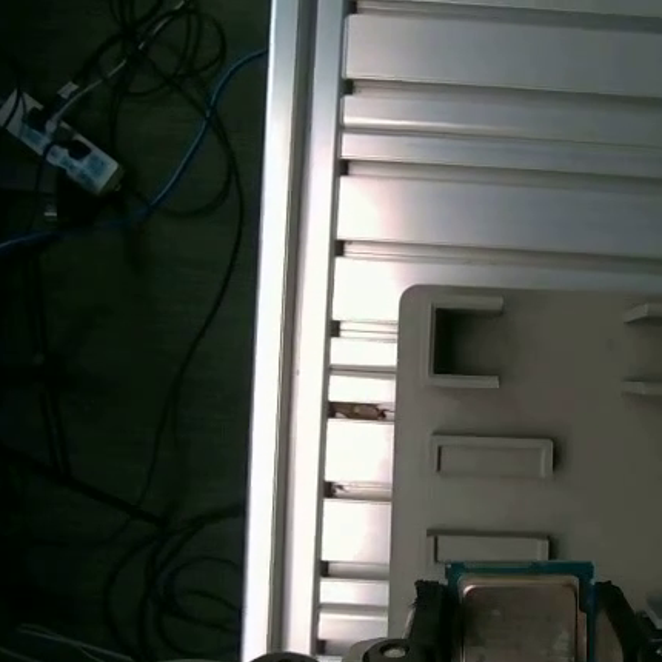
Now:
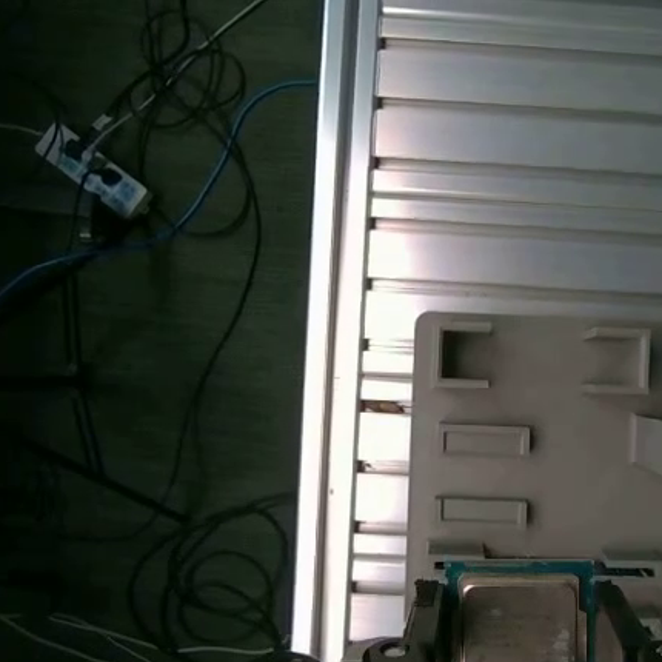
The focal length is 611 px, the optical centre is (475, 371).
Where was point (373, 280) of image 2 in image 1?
[345, 244]
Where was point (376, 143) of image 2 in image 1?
[347, 61]
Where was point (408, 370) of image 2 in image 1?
[391, 362]
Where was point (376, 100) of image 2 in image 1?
[348, 4]
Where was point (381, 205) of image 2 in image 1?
[354, 143]
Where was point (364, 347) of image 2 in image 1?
[332, 332]
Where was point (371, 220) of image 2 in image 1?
[342, 164]
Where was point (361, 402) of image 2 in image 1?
[328, 405]
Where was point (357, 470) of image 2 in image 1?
[325, 494]
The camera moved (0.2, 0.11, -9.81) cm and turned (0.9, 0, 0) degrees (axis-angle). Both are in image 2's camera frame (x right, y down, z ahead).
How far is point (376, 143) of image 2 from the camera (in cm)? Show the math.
In image 1: (347, 61)
Lens distortion: small
Corrected for the turn = (347, 61) rotated by (-0.9, 0, 0) degrees = (348, 73)
Parallax in y = 73 - 143 = -70 px
Pixels from centre = 73 - 371 = -298 px
Depth = (focal length * move down - pixels from centre * move ahead) / parallax = (611 * 0.11 - (-298) * (-9.81)) / (-70) = (67.21 - 2923.38) / (-70) = -2856.17 / (-70) = 40.8 cm
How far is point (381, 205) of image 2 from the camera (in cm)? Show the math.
In image 1: (354, 143)
Lens distortion: small
Corrected for the turn = (354, 143) rotated by (-0.9, 0, 0) degrees = (355, 154)
Parallax in y = 154 - 205 = -51 px
Pixels from centre = 154 - 371 = -217 px
Depth = (focal length * move down - pixels from centre * move ahead) / parallax = (611 * 0.11 - (-217) * (-9.81)) / (-51) = (67.21 - 2128.77) / (-51) = -2061.56 / (-51) = 40.4 cm
